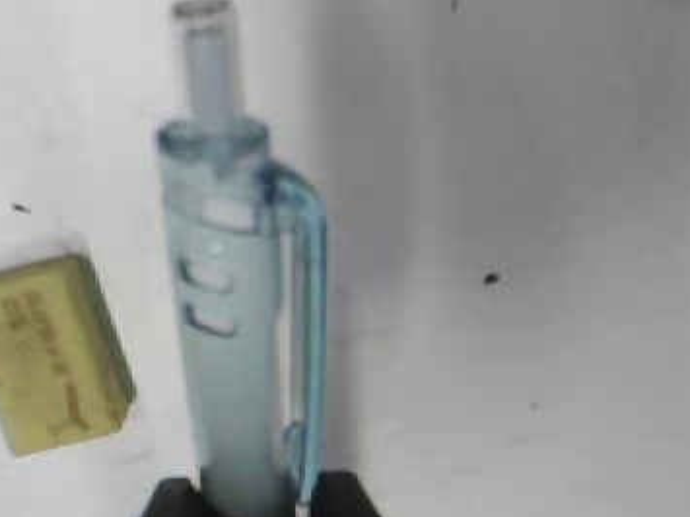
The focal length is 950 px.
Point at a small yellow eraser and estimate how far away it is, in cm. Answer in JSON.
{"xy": [41, 354], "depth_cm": 17.0}
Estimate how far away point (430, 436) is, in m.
0.189
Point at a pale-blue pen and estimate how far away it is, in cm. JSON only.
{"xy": [234, 311], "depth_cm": 9.9}
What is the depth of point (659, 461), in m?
0.191
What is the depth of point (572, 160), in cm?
16.7
